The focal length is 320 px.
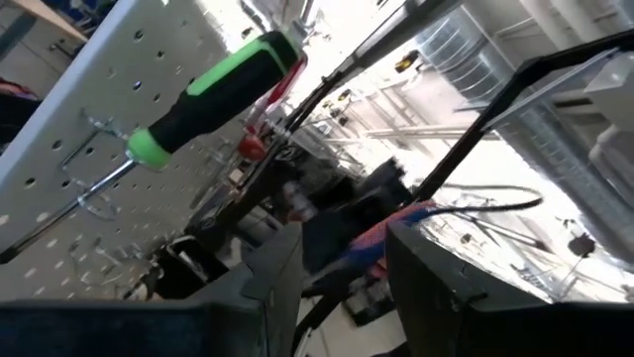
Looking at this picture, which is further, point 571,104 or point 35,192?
point 571,104

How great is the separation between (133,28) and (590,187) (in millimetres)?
3841

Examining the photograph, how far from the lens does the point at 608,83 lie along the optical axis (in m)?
1.772

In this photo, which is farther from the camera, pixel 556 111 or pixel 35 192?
pixel 556 111

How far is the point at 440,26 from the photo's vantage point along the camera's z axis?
2.509 metres

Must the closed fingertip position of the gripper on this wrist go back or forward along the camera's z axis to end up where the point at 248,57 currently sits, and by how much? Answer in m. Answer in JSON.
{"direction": "forward", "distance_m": 0.063}

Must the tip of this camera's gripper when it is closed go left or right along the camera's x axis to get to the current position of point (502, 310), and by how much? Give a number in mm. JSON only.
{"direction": "right", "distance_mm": 19}

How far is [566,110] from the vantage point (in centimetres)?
280.8

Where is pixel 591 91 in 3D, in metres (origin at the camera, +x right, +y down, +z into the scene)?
(1.598, -0.524, 1.861)

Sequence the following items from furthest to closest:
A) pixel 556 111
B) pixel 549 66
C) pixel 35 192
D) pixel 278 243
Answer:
pixel 556 111 > pixel 549 66 > pixel 35 192 > pixel 278 243

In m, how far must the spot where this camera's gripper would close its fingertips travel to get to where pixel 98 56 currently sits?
0.159

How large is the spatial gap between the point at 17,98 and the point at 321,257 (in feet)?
8.591

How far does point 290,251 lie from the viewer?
8.1 cm

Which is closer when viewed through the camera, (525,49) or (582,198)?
(525,49)

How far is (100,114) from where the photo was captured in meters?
0.185

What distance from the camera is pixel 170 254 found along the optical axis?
1.412ft

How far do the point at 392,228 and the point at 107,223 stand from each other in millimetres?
270

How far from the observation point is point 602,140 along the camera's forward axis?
86.28 inches

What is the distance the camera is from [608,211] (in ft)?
9.950

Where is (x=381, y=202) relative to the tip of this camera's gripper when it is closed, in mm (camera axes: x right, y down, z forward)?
(63, 6, 265)

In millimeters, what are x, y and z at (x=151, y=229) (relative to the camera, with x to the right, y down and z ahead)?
(-190, 55, 361)

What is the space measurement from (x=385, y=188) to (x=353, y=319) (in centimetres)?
15.9

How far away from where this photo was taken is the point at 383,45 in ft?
8.124

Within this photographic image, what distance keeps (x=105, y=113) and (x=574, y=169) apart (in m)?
3.679

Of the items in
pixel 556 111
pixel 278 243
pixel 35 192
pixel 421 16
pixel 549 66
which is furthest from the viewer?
pixel 556 111

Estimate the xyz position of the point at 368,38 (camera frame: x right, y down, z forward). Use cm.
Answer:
(40.9, -119.5, 267.6)

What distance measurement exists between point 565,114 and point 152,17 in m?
3.561
